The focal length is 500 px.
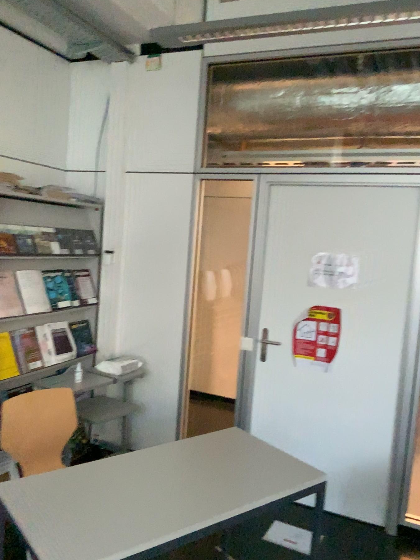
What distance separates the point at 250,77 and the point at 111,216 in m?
1.41

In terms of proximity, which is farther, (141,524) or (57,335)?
(57,335)

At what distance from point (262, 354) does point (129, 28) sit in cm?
221

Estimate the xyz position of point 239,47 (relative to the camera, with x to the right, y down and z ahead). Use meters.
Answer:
(0.18, -1.47, 3.12)

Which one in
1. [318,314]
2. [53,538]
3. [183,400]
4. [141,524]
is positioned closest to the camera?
[53,538]

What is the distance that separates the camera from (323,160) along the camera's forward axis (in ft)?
12.1

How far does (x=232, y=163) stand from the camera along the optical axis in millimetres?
3837

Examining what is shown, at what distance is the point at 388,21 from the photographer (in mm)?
2033

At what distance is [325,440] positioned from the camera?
3.18m

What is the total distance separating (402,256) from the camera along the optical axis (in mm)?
2945

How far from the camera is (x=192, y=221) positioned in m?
3.47

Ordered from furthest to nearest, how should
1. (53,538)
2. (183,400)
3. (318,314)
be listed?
(183,400) > (318,314) > (53,538)

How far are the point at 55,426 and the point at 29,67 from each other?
7.93 ft

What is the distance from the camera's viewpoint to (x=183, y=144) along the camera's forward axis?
344 cm

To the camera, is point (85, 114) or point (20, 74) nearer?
point (20, 74)

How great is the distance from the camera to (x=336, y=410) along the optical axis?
3146mm

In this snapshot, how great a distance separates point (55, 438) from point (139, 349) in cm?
109

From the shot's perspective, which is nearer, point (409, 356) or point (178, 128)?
point (409, 356)

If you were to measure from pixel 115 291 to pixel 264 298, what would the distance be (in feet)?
3.75

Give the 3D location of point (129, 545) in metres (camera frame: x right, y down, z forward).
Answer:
(-0.25, 0.83, 1.55)

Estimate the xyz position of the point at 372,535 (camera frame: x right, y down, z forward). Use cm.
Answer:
(96, 152, 296)

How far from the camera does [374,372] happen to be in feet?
9.98

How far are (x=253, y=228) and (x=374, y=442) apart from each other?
5.07ft
